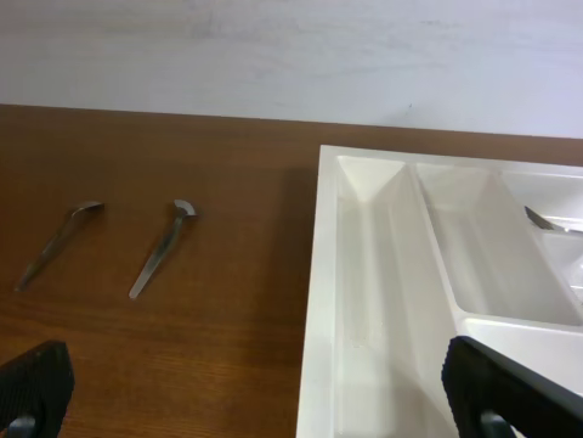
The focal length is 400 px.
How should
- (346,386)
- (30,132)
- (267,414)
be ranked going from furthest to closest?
(30,132) > (346,386) > (267,414)

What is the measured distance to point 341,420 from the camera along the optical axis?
246mm

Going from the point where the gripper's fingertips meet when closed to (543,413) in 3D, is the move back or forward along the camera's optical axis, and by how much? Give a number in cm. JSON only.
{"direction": "back", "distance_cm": 2.8}

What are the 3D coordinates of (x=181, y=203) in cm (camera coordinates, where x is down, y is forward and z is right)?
(-1.6, 41.4, -11.8)

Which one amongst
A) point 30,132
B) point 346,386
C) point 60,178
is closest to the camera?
point 346,386

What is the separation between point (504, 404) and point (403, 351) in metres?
0.23

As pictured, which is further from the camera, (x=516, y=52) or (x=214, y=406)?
(x=516, y=52)

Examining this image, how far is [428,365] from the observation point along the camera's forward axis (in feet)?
0.89

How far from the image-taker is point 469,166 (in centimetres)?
41.1

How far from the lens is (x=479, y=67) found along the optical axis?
557mm

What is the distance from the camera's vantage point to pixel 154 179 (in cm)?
45.3

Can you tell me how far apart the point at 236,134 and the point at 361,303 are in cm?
33.1

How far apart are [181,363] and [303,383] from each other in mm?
104

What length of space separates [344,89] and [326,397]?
1.562 feet

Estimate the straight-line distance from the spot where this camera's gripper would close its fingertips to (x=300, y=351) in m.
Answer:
0.20

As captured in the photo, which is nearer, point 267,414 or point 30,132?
point 267,414

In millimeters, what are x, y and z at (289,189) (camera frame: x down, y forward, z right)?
(-34, 452, -3)

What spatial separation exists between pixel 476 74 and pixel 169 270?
492 mm

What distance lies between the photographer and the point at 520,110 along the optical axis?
0.59 meters

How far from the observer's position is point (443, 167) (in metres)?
0.41

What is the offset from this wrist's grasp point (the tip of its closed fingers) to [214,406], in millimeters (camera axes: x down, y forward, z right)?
(84, 148, -40)

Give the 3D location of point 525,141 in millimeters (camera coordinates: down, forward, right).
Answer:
(-111, 591, 335)

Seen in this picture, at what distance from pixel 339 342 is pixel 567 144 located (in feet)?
1.66

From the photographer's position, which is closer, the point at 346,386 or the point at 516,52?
the point at 346,386

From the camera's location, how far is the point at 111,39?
1.806ft

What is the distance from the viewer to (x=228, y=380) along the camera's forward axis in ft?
0.85

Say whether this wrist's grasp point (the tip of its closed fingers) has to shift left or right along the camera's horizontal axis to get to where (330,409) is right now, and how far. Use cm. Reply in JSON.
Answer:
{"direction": "right", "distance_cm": 2.7}
